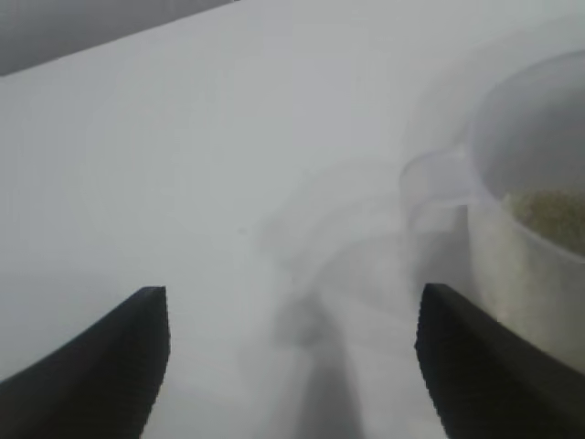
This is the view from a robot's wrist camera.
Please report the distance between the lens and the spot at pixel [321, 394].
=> Roughly 18.5 centimetres from the viewpoint.
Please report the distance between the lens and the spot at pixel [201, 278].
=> Roughly 23.6 centimetres from the viewpoint.
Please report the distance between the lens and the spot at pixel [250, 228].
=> Roughly 24.9 centimetres from the viewpoint.
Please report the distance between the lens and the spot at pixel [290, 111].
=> Roughly 29.3 centimetres from the viewpoint.
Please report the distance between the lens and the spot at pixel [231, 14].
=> Roughly 37.8 centimetres from the viewpoint.
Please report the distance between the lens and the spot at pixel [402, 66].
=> Roughly 29.0 centimetres from the viewpoint.
